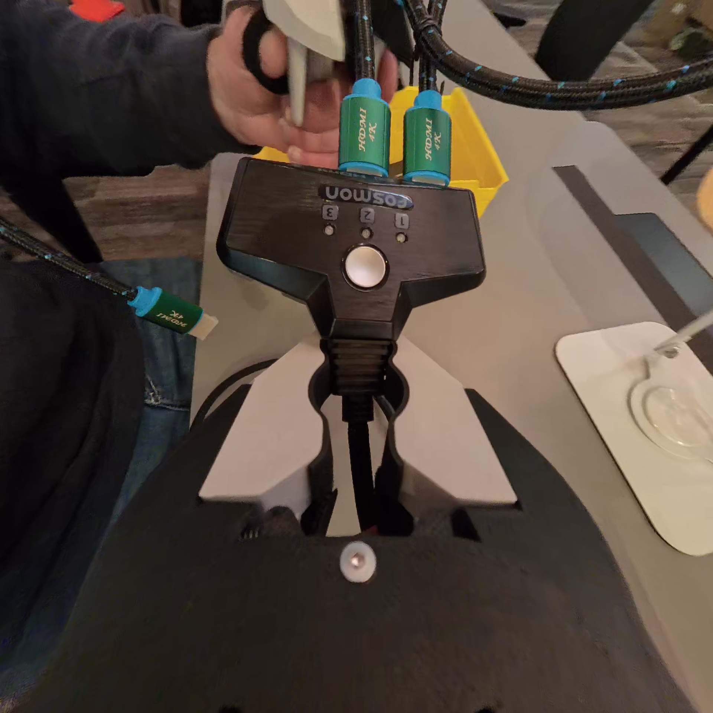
(1) Find the depth of the grey table at (501, 308). [meters]
Solution: Measured from the camera, the grey table at (501, 308) is 0.379 m away.
(2) What's the range from the camera to the spot at (412, 109), in meters?
Solution: The camera depth at the spot at (412, 109) is 0.115 m.
(3) how far away is the spot at (126, 399) from the camera in this shot
[meters]
Solution: The camera depth at the spot at (126, 399) is 0.292 m.
(4) Which is farther out, the spot at (225, 541) or the spot at (29, 424)?
Solution: Comparing how far the spot at (225, 541) and the spot at (29, 424) are from the camera, the farther is the spot at (29, 424).
(5) what depth is the spot at (706, 534) at
[meters]
Solution: The camera sees the spot at (706, 534) at a depth of 0.270 m.
(6) If you measured straight from the grey table at (501, 308) to the spot at (342, 156) with a ruler, what would you get, in meters?
Solution: Taking depth into account, the grey table at (501, 308) and the spot at (342, 156) are 0.329 m apart.
(7) the depth at the spot at (358, 314), in meters?
Solution: The distance between the lens and the spot at (358, 314) is 0.104 m.
